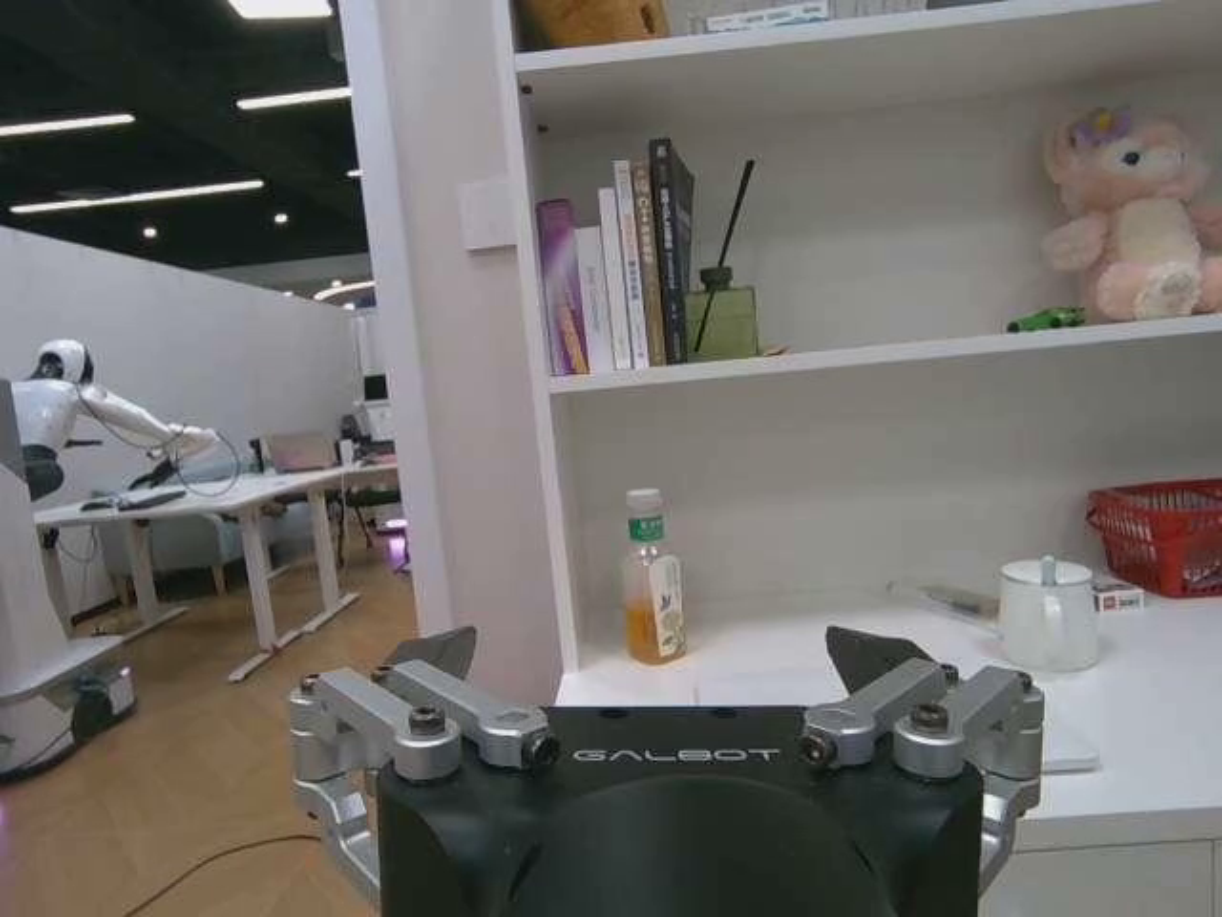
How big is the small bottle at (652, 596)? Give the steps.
Physical size ≈ 20.6 cm
Opposite edges: (646, 489), (656, 664)
Size in the image = √((656 - 646)² + (664 - 489)²) = 175 px
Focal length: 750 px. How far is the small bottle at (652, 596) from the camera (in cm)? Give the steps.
Distance from the camera = focal length × physical size / size in the image = 750 × 20.6 / 175 = 88.3 cm
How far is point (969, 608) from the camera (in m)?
0.934
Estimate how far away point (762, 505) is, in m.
1.093
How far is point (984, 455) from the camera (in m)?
1.071
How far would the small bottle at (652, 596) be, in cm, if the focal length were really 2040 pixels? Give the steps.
Distance from the camera = focal length × physical size / size in the image = 2040 × 20.6 / 175 = 240.1 cm
